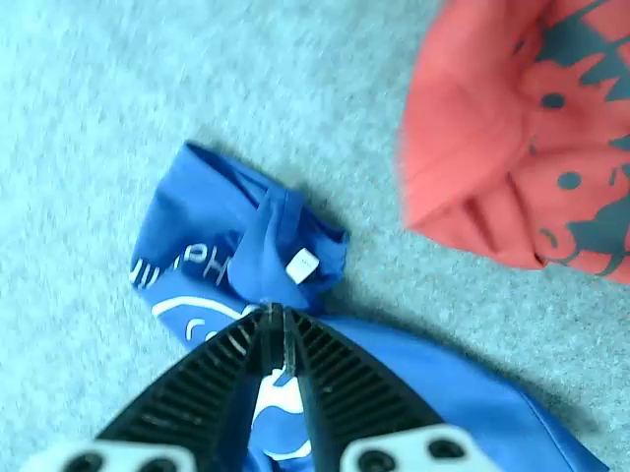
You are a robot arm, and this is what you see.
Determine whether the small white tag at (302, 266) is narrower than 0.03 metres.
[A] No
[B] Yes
[B]
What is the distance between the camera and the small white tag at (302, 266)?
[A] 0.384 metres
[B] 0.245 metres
[B]
